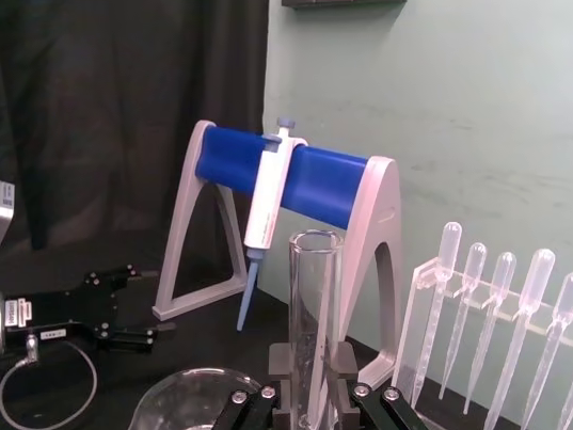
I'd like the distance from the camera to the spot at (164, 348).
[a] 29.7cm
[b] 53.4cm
[b]
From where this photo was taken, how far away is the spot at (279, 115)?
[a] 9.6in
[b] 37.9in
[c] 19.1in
[b]
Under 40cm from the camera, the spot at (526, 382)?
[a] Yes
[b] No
[b]
